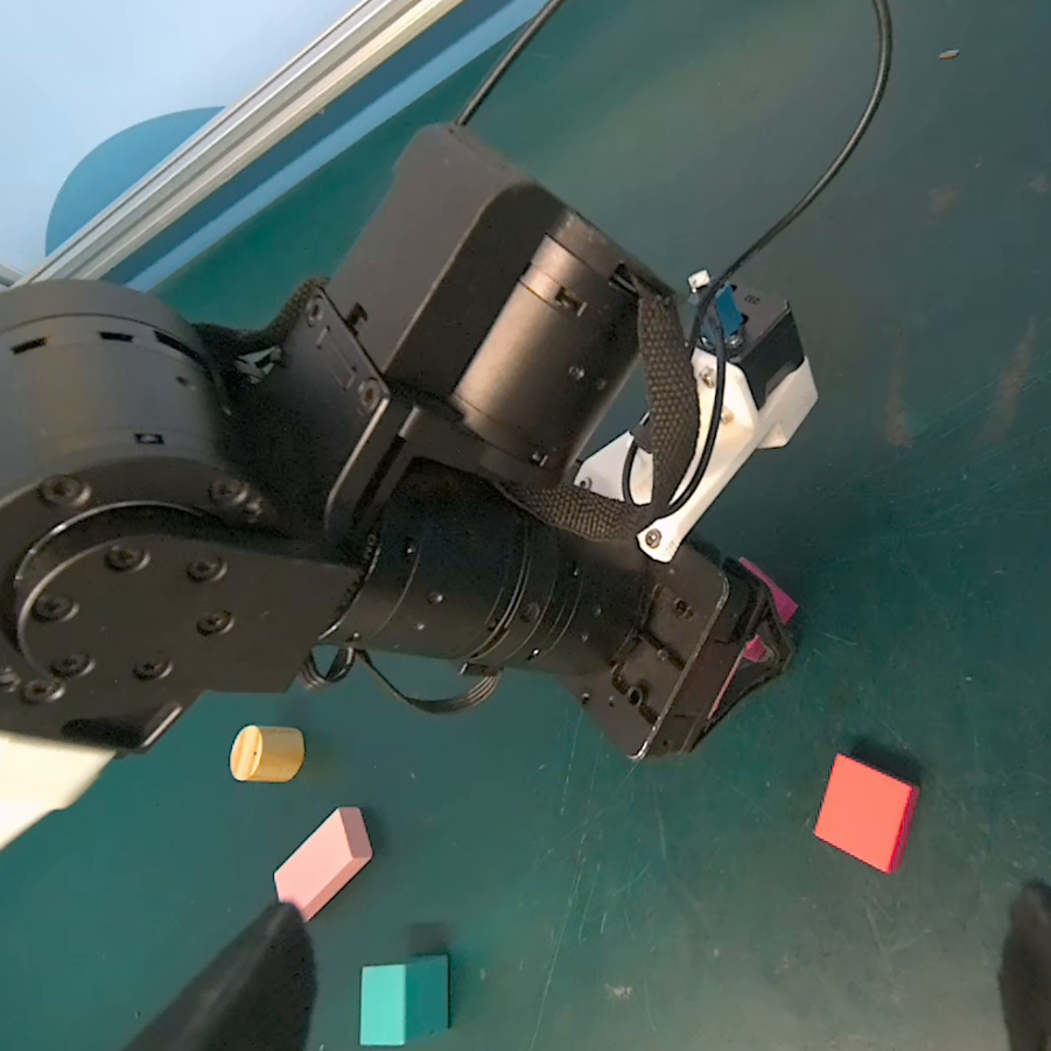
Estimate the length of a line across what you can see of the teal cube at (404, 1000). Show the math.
Real span ~ 4.0 cm
Endpoints: (362, 1000), (448, 1000)
Apparent span = 448 - 362 = 86 px
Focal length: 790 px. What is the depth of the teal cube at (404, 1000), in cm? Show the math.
Distance = focal length * real span / apparent span = 790 * 4.0 / 86 = 36.7 cm
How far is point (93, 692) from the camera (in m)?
0.15
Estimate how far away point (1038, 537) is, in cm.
30.3
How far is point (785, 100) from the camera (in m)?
0.43
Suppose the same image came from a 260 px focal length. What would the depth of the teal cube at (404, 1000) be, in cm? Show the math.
Distance = focal length * real span / apparent span = 260 * 4.0 / 86 = 12.1 cm
